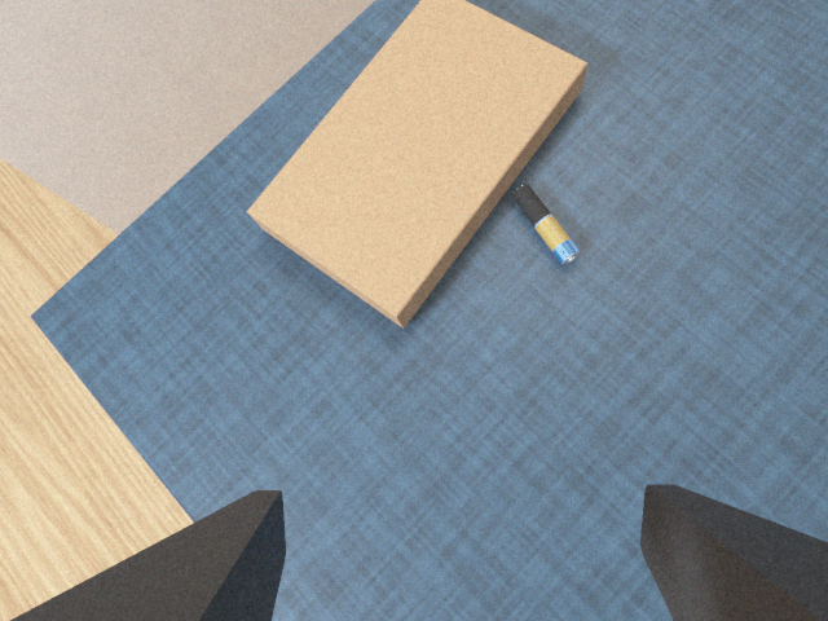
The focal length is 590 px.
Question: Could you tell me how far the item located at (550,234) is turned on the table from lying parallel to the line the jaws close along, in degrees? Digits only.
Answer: 60

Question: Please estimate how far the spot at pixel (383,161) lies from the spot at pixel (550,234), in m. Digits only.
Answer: 0.090

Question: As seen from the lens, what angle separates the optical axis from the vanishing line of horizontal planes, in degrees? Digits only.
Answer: 73

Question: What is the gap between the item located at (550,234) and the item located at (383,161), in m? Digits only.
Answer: 0.005

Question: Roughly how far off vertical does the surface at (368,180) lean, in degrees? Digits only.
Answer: 90

